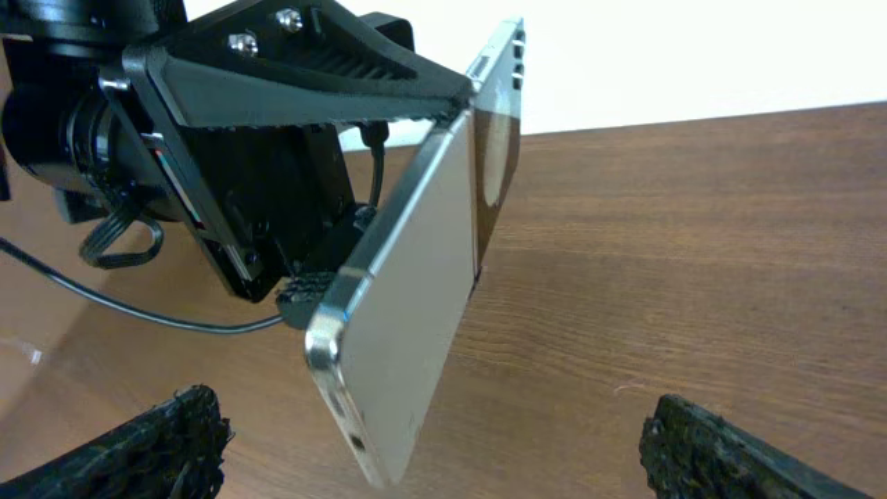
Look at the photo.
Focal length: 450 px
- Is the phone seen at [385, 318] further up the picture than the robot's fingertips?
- Yes.
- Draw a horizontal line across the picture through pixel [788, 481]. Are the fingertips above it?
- Yes.
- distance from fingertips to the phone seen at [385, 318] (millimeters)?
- 24 mm.
